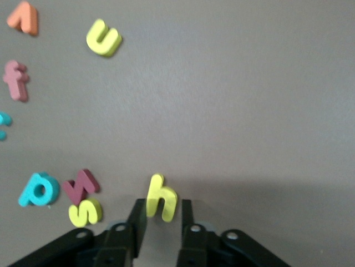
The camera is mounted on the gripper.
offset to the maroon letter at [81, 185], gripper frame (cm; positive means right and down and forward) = (-6.9, -1.7, 1.4)
